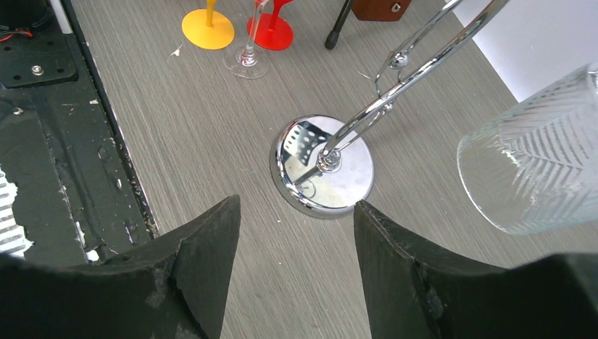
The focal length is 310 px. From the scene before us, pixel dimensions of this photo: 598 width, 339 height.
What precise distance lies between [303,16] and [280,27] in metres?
0.060

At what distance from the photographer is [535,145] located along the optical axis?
143 millimetres

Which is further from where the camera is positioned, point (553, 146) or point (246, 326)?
point (246, 326)

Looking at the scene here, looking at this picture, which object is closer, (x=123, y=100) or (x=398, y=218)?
(x=123, y=100)

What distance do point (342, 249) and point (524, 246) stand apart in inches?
12.63

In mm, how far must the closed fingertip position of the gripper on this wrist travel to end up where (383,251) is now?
62

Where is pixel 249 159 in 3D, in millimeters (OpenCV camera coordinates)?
(-65, -14, 393)

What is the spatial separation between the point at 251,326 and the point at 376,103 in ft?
0.859

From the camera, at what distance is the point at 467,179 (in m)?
0.176

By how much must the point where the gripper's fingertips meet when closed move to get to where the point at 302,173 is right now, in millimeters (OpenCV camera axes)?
(5, -13, 241)

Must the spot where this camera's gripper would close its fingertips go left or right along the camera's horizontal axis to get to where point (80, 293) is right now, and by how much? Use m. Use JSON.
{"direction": "left", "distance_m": 0.031}

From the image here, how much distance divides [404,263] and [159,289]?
58mm

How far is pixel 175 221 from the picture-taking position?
0.338 metres

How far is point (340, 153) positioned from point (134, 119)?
0.845 ft

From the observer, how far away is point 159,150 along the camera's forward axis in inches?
14.24

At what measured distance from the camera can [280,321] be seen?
334 millimetres

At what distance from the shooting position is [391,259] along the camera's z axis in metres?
0.088

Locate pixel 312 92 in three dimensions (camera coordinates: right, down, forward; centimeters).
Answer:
(1.8, -11.8, 46.6)

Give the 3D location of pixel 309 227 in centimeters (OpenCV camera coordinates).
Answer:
(1.1, 7.2, 38.5)

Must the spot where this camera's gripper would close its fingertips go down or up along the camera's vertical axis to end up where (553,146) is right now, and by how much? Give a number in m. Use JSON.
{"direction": "up", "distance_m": 0.028}

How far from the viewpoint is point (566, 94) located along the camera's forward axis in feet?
0.449

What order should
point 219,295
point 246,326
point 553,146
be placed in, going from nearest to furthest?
point 219,295 < point 553,146 < point 246,326

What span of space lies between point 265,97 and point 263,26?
5.11 inches

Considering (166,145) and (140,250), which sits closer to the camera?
(140,250)

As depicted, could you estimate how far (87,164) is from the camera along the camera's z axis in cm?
33.1

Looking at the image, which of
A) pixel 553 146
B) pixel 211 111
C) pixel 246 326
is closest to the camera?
pixel 553 146

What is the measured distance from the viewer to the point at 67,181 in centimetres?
31.8
